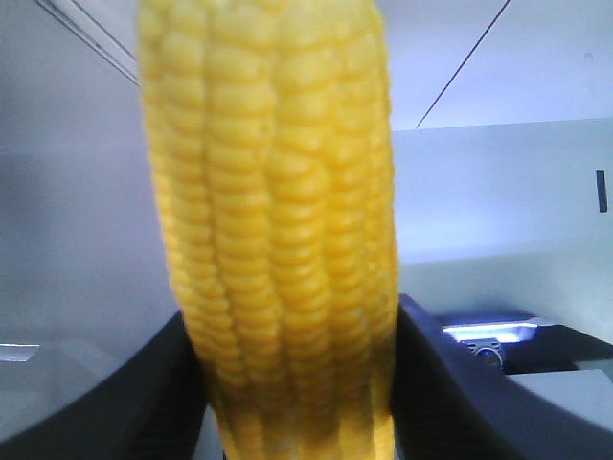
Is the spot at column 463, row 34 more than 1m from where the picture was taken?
no
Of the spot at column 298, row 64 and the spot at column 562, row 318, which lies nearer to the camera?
the spot at column 298, row 64
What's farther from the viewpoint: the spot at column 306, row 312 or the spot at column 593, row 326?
the spot at column 593, row 326
